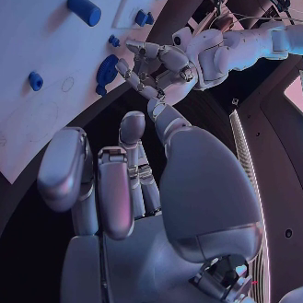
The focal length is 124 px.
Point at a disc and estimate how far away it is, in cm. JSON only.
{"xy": [107, 70], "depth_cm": 22.7}
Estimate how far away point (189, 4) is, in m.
0.410
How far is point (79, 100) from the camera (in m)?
0.217
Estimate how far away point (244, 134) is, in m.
2.404
